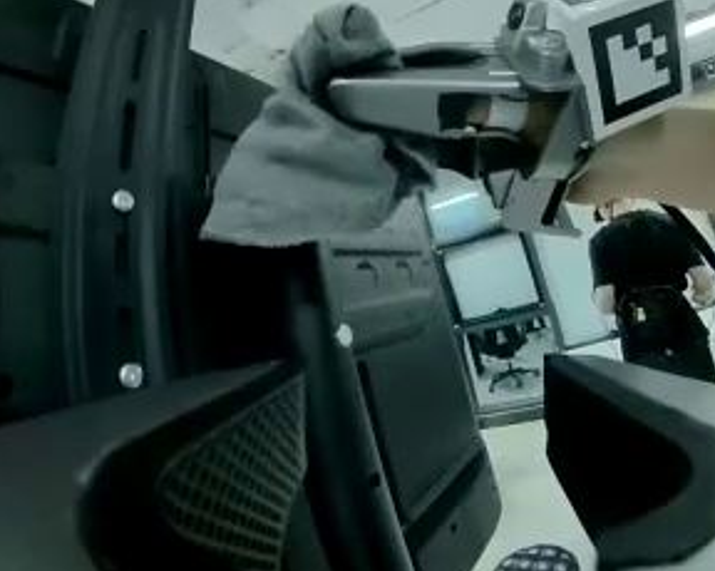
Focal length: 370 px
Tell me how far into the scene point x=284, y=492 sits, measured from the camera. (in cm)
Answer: Approximately 9 cm.
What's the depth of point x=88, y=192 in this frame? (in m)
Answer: Approximately 0.18 m.
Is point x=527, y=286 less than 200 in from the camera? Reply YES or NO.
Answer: YES.
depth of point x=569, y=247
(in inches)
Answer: Approximately 121 in.
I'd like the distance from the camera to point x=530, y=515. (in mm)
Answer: Approximately 2005 mm.
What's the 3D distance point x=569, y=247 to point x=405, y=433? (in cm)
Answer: Approximately 322 cm.
